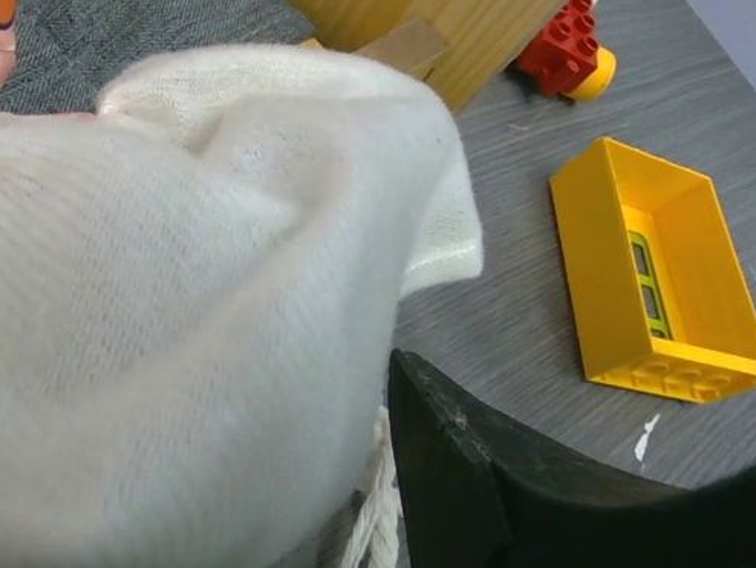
lateral gap from the fingertips to the yellow block at pixel [646, 339]:
5.0 inches right
gripper approach offset of the yellow block at pixel [646, 339]:
2.0 inches
